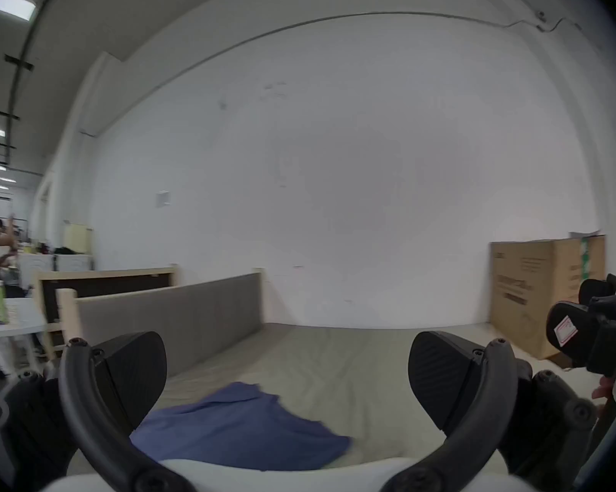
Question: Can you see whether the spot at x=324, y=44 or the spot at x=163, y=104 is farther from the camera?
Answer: spot at x=163, y=104

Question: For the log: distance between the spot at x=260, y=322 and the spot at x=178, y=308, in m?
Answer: 0.71

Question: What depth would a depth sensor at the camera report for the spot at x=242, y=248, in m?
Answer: 1.51

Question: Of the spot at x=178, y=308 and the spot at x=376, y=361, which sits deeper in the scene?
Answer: spot at x=376, y=361

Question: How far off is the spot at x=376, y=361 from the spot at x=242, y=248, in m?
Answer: 1.13

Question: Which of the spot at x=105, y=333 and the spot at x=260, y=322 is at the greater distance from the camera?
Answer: spot at x=260, y=322

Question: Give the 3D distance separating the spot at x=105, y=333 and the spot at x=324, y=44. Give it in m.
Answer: 2.34

